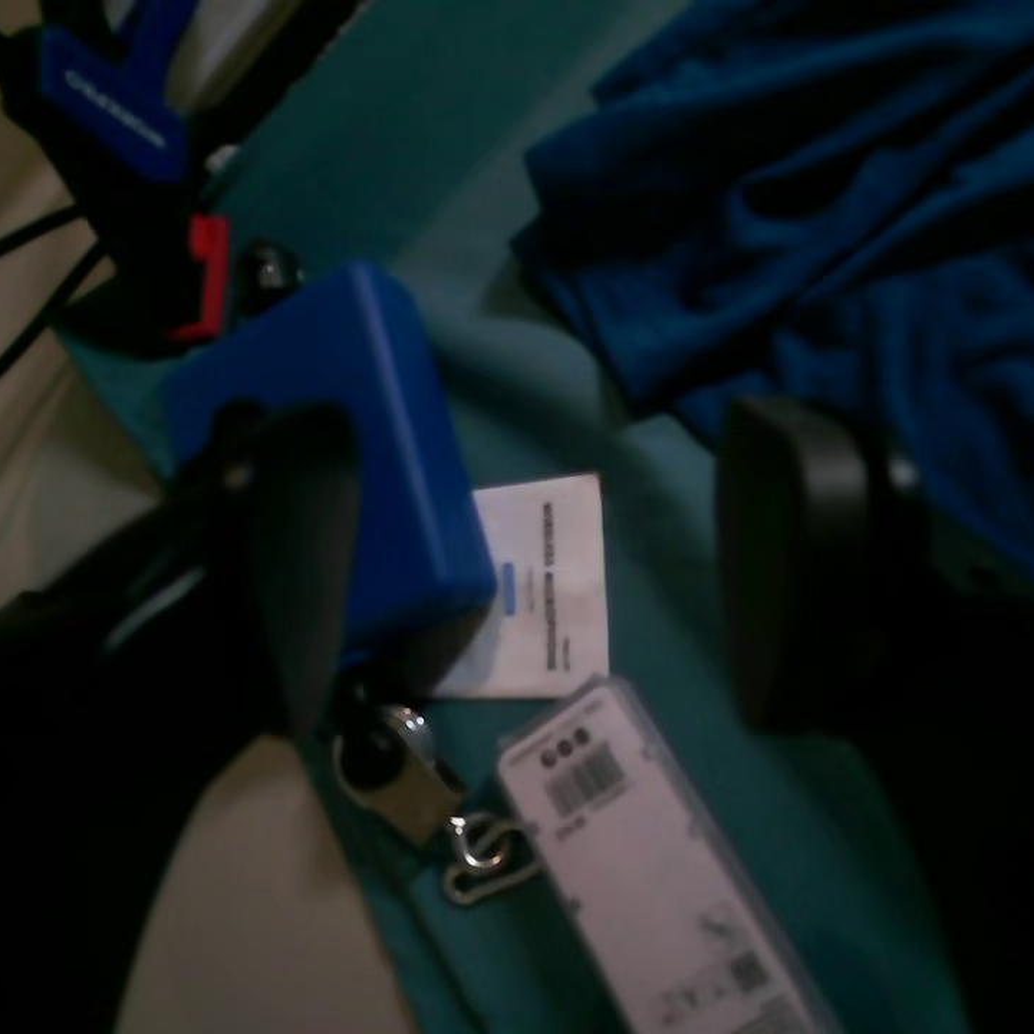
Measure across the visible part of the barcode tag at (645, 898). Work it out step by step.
True size ≈ 4.9 cm
Edge pixels: (582, 936), (731, 847)
Size in the image = √((731 − 582)² + (936 − 847)²) = 174 px
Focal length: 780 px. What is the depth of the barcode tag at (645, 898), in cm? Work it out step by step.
Distance = focal length × true size ÷ size in the image = 780 × 4.9 ÷ 174 = 22.0 cm
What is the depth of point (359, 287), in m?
0.260
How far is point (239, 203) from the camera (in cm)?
35.5
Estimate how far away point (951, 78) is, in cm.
21.4
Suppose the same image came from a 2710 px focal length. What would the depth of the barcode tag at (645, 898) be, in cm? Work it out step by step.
Distance = focal length × true size ÷ size in the image = 2710 × 4.9 ÷ 174 = 76.3 cm
